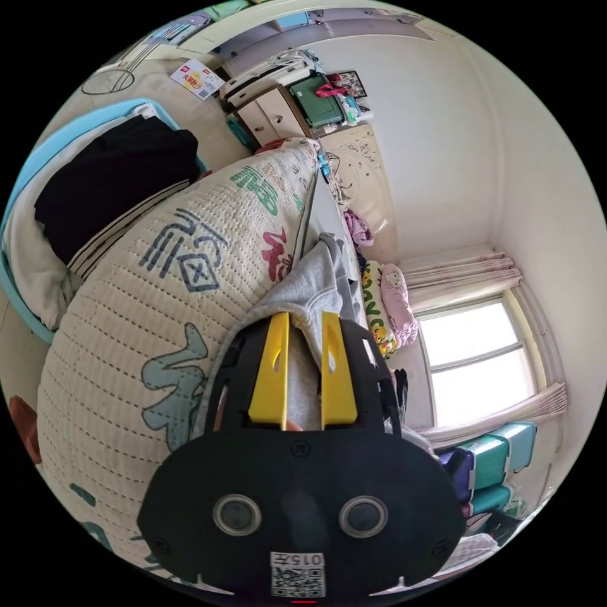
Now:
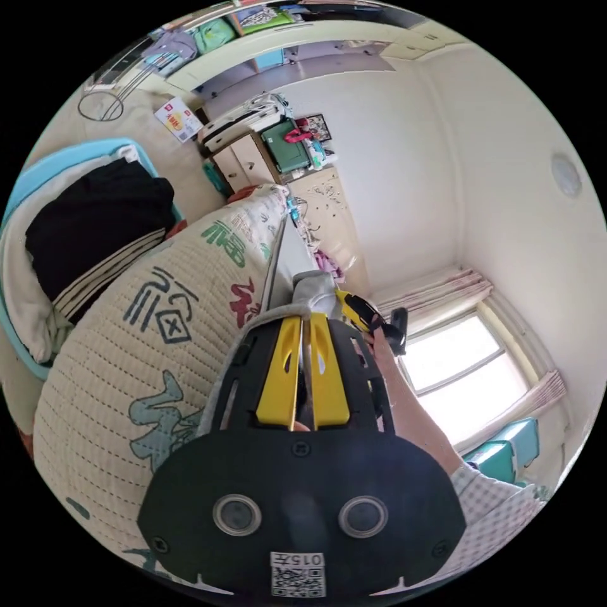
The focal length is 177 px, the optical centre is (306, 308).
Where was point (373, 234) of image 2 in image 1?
[407, 199]
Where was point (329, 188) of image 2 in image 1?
[363, 145]
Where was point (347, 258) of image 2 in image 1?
[378, 221]
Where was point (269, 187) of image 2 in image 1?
[299, 140]
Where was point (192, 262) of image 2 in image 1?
[221, 204]
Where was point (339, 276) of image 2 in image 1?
[367, 238]
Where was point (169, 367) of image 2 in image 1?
[193, 319]
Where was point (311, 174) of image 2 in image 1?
[344, 129]
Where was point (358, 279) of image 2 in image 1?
[387, 243]
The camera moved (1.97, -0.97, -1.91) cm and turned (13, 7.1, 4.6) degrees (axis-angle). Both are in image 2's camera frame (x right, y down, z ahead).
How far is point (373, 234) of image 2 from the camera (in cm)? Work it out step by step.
In image 1: (407, 199)
Lens distortion: too large to triangulate
Depth ≈ 215.9 cm
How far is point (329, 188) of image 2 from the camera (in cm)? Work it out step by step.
In image 1: (363, 145)
Lens distortion: too large to triangulate
Depth ≈ 171.3 cm
